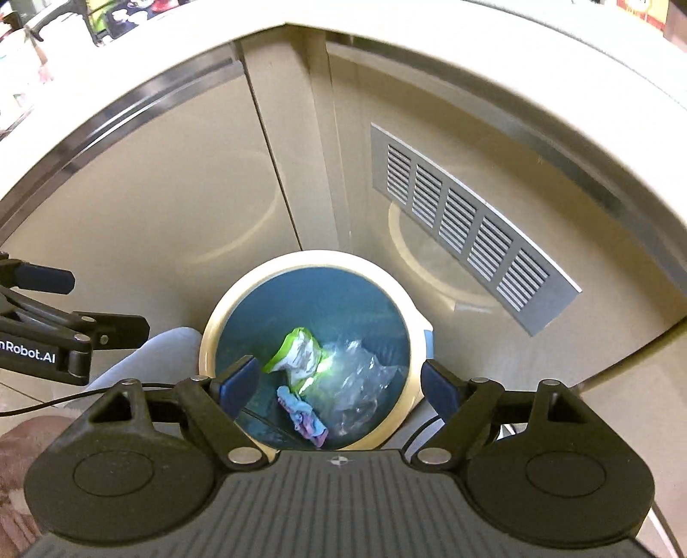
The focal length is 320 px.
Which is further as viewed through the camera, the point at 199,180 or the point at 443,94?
the point at 199,180

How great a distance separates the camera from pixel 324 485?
0.05m

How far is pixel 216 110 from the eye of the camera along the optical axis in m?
0.27

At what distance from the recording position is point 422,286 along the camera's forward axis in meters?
0.39

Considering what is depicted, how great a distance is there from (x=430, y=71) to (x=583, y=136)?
10.5 cm

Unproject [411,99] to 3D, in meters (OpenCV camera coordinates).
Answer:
(0.053, -0.141, 0.210)

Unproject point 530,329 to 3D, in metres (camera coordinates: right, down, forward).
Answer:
(0.167, 0.038, 0.247)

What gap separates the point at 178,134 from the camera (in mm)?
267

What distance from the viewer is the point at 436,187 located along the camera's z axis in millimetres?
257

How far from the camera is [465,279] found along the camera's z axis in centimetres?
30.0

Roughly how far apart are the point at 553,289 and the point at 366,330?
35.4cm

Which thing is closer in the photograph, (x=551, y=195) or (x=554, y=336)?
(x=551, y=195)

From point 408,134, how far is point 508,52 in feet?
0.41

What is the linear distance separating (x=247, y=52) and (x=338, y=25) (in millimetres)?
97

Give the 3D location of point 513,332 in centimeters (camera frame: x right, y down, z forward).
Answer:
(16.4, 4.4, 27.3)

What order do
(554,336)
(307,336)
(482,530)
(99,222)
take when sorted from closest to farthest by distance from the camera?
(482,530) < (554,336) < (99,222) < (307,336)

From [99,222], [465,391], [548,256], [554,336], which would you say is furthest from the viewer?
[99,222]

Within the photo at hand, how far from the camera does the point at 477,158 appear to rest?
19.6 cm

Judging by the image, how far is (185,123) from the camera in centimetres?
26.2

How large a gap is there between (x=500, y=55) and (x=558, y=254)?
0.432ft

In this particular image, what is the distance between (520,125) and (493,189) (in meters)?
0.07

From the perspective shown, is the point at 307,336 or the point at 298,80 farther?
the point at 307,336

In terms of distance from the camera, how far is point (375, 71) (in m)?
0.22
